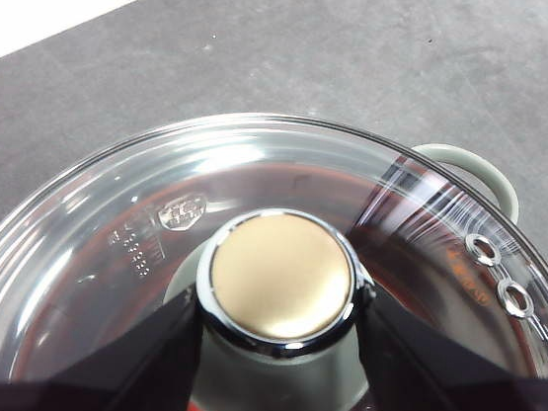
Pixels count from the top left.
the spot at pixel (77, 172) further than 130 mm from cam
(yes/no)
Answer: yes
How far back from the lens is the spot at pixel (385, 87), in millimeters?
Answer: 473 mm
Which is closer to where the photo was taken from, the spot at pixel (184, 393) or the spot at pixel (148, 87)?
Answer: the spot at pixel (184, 393)
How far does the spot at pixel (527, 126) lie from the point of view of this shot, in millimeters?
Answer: 440 mm
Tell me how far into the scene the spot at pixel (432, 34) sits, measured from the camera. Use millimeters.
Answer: 528 mm
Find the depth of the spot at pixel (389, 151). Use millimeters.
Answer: 237 mm
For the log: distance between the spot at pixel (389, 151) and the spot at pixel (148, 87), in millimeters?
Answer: 308 mm
